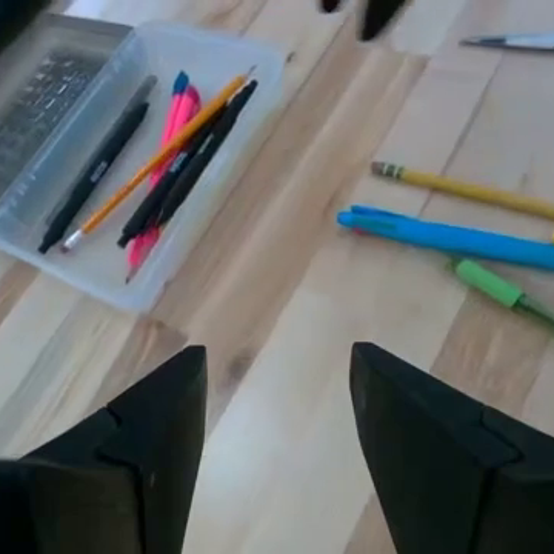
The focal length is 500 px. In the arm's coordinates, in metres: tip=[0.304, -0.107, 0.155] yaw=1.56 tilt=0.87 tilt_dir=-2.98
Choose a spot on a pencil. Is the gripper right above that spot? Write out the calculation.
Pencil: pixel (540, 206)
Spot straight below the gripper: (322, 473)
Error right in the picture ≈ 0.137 m
Error up in the picture ≈ 0.138 m
Picture right, in the arm's axes = (cos(yaw), sin(yaw)) = (cos(1.56), sin(1.56)) = (0.011, 1.000)
Picture up, in the arm's axes = (-sin(yaw), cos(yaw)) = (-1.000, 0.011)
Move = error right × picture right + error up × picture up = 0.137 × (0.011, 1.000) + 0.138 × (-1.000, 0.011) = (-0.136, 0.139) m
New position = tip + move = (0.304, -0.107) + (-0.136, 0.139) = (0.168, 0.032) m
Length of the move = √((-0.136)² + 0.139²) = 0.194 m
Lined up (within 0.02 m)? 0.194 ≥ 0.02, so no
